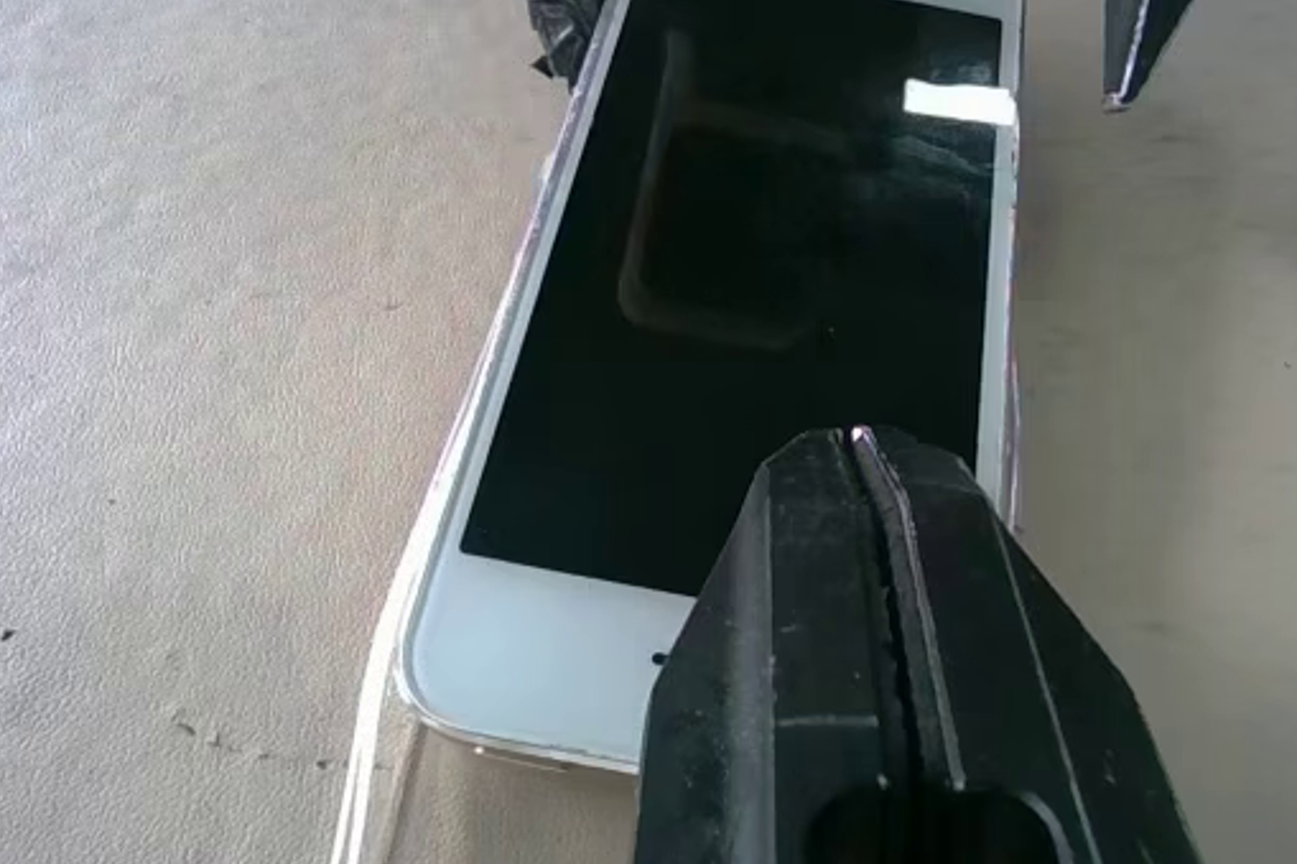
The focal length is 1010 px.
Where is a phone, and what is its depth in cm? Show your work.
Pixel: (763, 261)
Opposite edges: (516, 266), (1009, 445)
Span in the image = sqrt((1009 - 516)^2 + (445 - 266)^2) = 524 px
Real span ≈ 6.0 cm
Depth = focal length * real span / span in the image = 1010 * 6.0 / 524 = 11.6 cm
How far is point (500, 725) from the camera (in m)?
0.094
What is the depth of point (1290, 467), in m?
0.124
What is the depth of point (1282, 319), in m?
0.139
